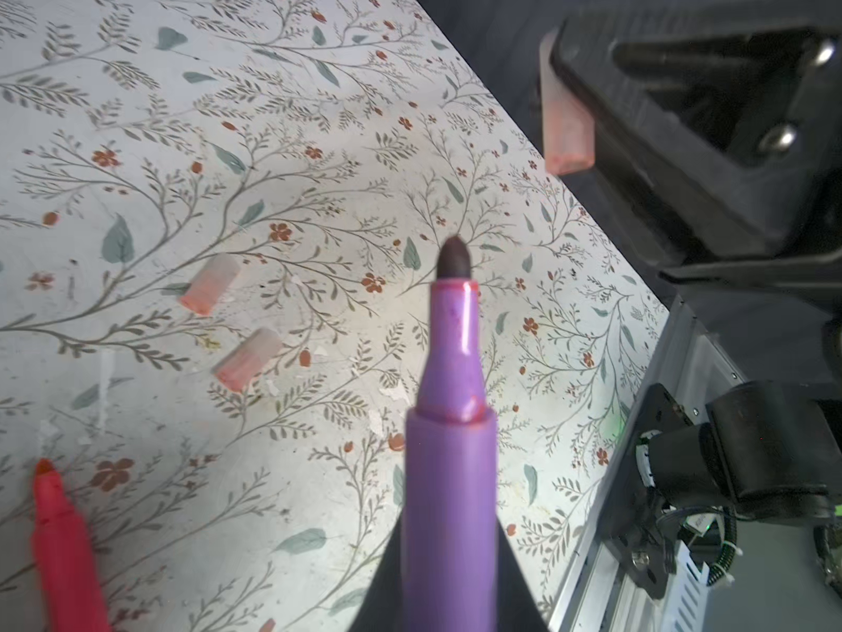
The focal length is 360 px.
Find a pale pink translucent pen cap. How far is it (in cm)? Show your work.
Position in the image: (211, 282)
Edges: (191, 310), (230, 254)
Size in the image = sqrt((230 - 191)**2 + (310 - 254)**2) = 68 px
Real size ~ 4.2 cm
Distance from the camera = focal length * real size / size in the image = 360 * 4.2 / 68 = 22.2 cm
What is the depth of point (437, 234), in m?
0.34
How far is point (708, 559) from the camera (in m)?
0.34
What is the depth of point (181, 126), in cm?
25.9
